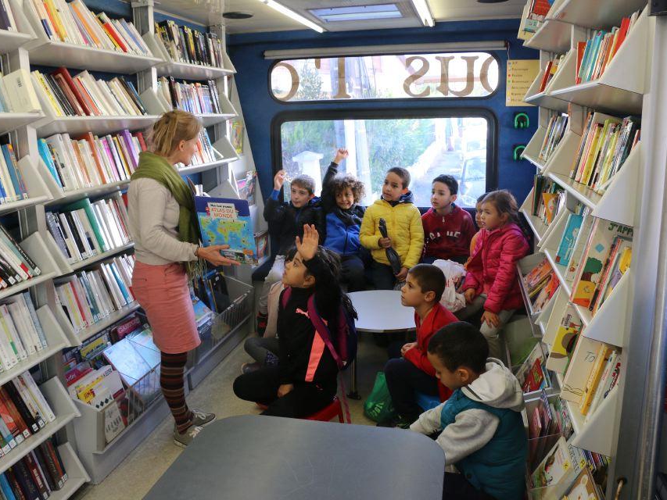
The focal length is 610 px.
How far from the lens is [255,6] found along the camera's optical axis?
4062 millimetres

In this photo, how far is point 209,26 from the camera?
481 cm

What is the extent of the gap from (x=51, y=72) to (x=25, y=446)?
1.81 m

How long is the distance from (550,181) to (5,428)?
3.16 m

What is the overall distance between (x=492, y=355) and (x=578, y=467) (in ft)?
5.46

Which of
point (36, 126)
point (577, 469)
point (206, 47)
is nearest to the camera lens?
point (577, 469)

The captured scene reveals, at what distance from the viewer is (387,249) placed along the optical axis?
461cm

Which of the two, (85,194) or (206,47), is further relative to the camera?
(206,47)

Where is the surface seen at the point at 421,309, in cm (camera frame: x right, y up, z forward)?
(45, -30, 308)

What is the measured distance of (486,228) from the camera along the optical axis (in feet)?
12.9

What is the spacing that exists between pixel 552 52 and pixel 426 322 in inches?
80.7

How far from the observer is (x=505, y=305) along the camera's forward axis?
146 inches

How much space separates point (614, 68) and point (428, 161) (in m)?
3.93

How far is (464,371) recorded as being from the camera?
2.31 m

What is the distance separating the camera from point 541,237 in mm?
3285

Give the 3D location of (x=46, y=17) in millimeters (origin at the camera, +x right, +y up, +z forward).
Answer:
(-1277, 1035, 2658)

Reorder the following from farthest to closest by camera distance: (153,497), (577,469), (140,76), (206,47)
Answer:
(206,47), (140,76), (577,469), (153,497)

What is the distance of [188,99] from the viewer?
164 inches

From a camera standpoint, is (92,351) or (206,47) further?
(206,47)

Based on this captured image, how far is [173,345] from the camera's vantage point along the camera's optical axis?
299 cm

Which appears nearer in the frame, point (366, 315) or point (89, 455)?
point (89, 455)

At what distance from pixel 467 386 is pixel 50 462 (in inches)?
75.8

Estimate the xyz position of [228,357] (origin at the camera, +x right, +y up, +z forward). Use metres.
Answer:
(-0.75, -0.77, 4.33)
